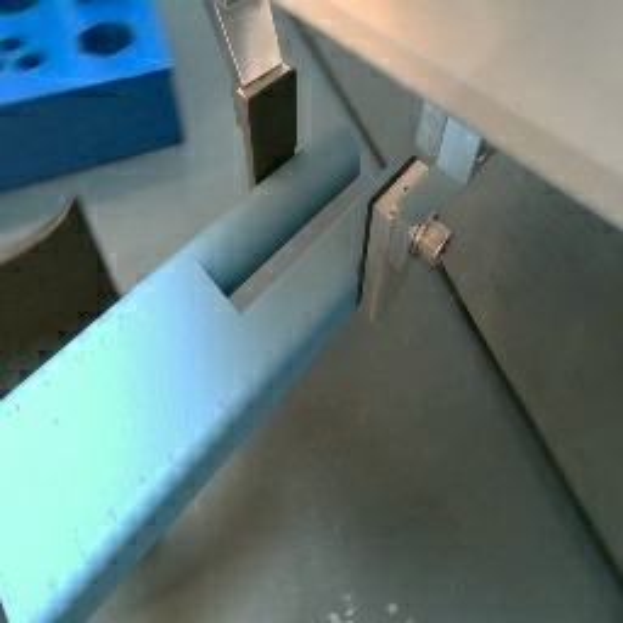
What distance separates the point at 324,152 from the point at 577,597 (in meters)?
0.199

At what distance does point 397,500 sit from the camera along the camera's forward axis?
19.9cm

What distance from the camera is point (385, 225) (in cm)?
10.8

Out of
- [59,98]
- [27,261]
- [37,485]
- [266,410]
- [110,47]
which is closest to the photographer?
[37,485]

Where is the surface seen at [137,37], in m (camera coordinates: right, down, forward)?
(-0.131, -0.161, 0.295)

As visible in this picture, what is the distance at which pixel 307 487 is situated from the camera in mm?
200

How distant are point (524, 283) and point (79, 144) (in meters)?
0.319

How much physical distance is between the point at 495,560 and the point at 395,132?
23.3cm

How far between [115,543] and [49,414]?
3.2cm

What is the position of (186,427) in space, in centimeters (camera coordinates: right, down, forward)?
(-3.2, 2.3, 10.2)

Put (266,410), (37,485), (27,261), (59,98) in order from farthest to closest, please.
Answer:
(59,98) → (27,261) → (266,410) → (37,485)

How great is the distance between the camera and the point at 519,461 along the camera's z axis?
211 millimetres

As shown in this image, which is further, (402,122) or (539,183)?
(402,122)

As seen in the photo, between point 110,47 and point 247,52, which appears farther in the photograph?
point 110,47

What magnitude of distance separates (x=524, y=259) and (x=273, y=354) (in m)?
0.184

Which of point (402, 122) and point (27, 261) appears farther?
point (402, 122)

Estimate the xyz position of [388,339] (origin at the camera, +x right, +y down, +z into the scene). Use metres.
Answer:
(0.053, 0.013, 0.242)

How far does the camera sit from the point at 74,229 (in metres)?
0.189

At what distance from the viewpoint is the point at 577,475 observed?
196 mm

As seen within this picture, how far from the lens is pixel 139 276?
256mm

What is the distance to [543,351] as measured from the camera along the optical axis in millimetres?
214

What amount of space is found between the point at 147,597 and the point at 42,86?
0.258 m

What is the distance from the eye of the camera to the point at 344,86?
1.154 ft
